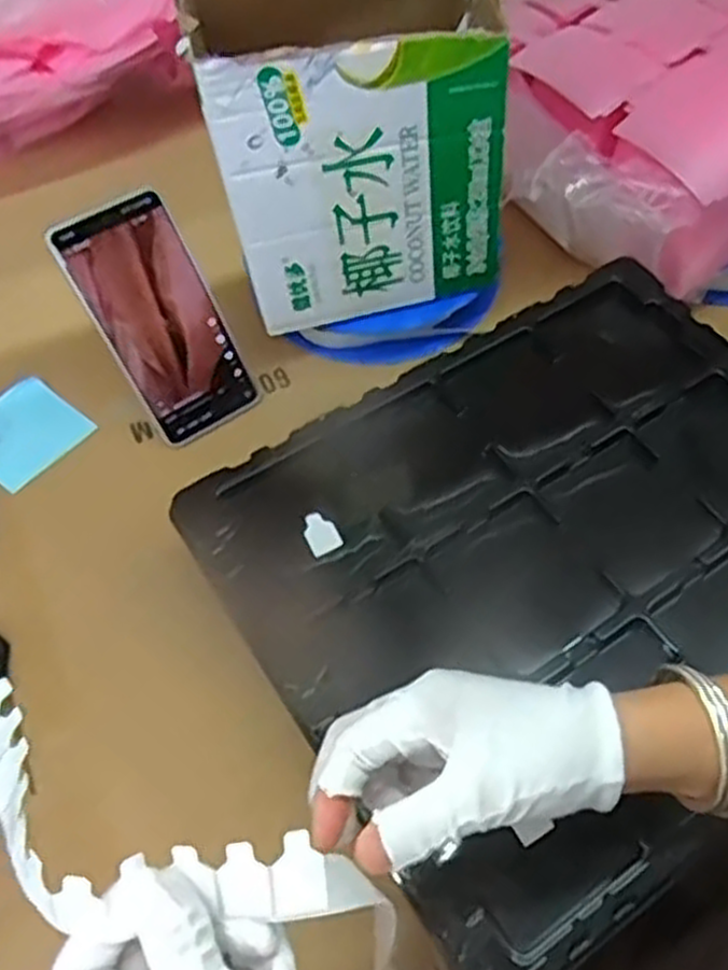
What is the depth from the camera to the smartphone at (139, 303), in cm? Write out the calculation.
Edges: (98, 209), (221, 424)
True size parallel to the image plane ≈ 17.3 cm
Size in pixels = √((221 - 98)² + (424 - 209)²) = 248 px
Focal length ≈ 830 px
Depth = focal length × true size / size in pixels = 830 × 17.3 / 248 = 57.9 cm
